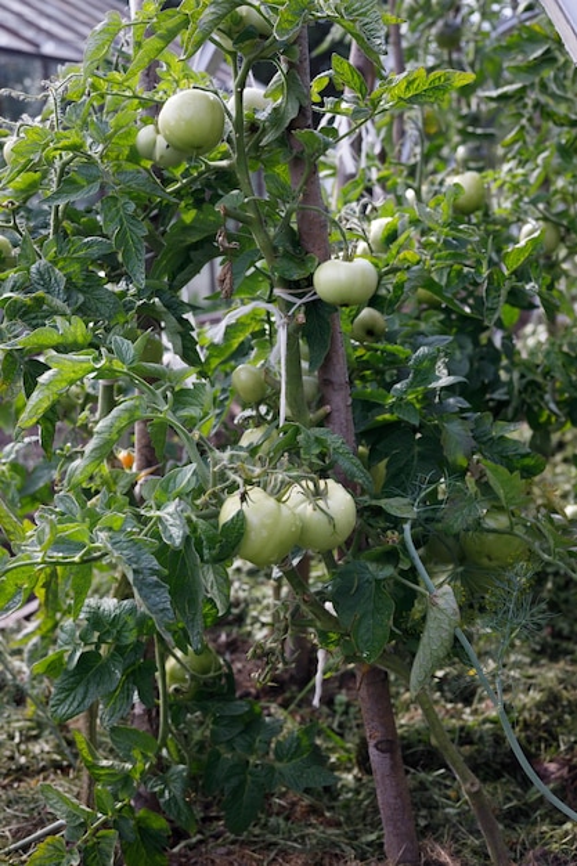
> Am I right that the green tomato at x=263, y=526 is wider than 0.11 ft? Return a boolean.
true
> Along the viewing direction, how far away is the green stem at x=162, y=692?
4.7 ft.
